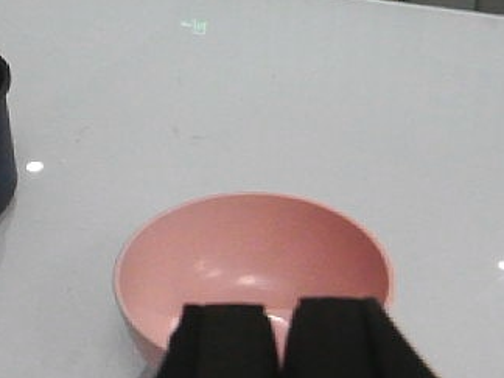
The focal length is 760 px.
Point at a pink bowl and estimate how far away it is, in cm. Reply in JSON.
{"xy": [254, 269], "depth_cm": 42.2}
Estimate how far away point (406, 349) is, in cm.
9.8
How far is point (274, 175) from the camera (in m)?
0.55
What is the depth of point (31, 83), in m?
0.67
